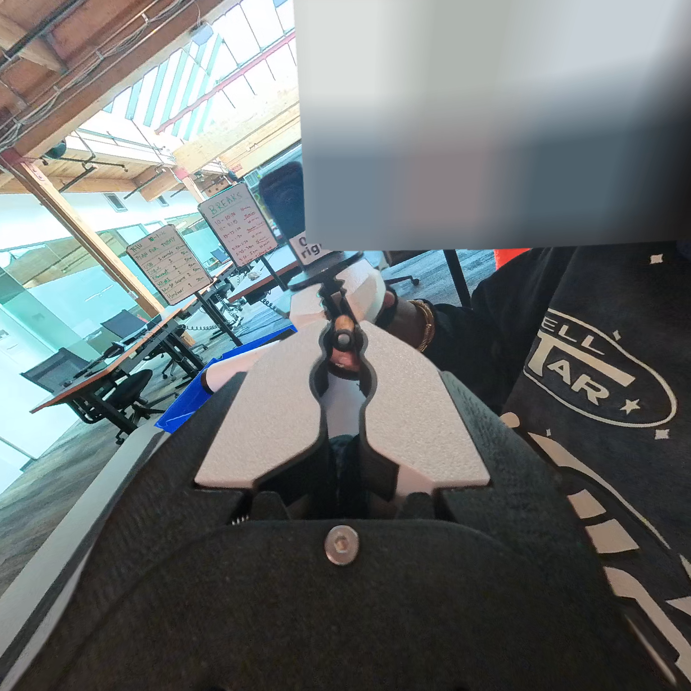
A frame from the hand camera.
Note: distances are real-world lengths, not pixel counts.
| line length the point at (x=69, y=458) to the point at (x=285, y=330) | 14 feet. |
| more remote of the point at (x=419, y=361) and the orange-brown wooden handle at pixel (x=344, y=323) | The orange-brown wooden handle at pixel (x=344, y=323). |
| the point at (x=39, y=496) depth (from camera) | 9 feet. |
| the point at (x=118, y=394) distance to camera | 9 feet. |
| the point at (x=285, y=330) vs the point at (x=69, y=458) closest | The point at (x=285, y=330). |
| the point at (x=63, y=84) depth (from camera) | 10 feet. |
